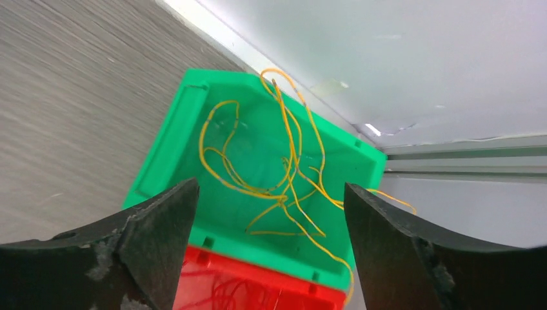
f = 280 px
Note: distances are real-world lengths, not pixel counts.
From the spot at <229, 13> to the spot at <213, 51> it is 4.3 cm.
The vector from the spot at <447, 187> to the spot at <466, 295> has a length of 28.0 cm.
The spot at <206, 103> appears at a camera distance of 24.6 cm.
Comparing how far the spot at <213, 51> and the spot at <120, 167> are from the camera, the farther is the spot at <213, 51>.
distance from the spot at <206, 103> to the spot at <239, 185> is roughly 8.2 cm
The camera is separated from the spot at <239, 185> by 26.7 cm.
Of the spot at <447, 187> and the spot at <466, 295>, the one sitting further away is the spot at <447, 187>.
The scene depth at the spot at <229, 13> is 27.0 cm.
